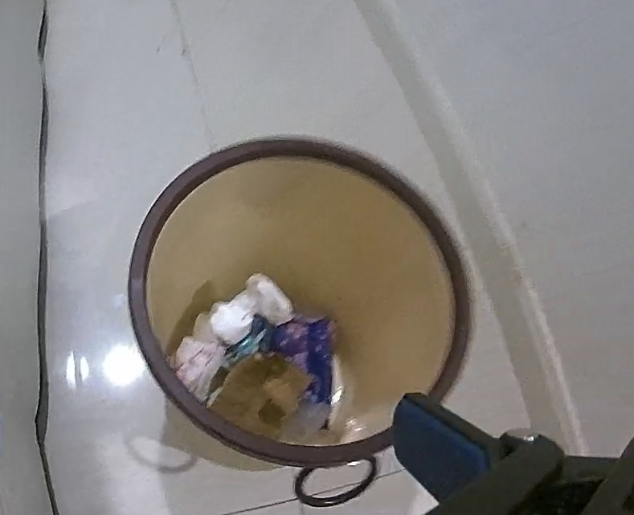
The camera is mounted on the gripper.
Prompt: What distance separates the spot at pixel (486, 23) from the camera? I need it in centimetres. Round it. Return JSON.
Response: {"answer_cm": 68}

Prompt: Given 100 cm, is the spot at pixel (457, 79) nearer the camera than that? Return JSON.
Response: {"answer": true}

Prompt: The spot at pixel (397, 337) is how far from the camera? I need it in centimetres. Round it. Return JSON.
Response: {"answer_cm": 52}

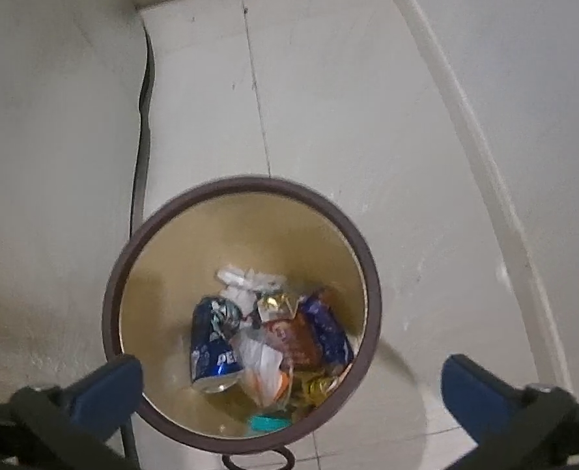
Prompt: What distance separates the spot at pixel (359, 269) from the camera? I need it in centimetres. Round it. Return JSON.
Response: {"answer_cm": 40}

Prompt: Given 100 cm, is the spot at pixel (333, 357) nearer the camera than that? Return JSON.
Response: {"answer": true}

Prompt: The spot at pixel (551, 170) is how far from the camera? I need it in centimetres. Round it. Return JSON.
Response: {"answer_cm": 46}

